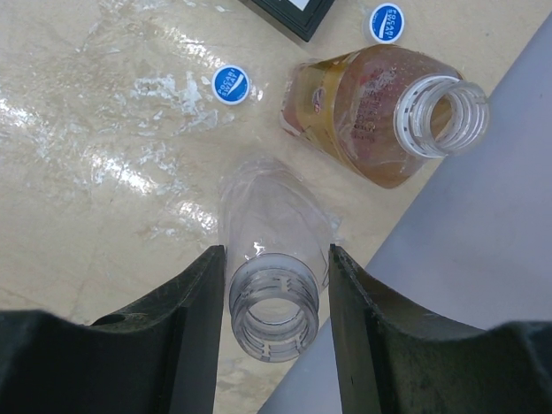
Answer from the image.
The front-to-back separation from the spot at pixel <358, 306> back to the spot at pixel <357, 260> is 260 mm.
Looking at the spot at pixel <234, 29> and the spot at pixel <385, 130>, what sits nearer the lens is the spot at pixel <385, 130>.
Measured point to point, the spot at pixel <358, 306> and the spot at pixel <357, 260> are 269 mm apart.
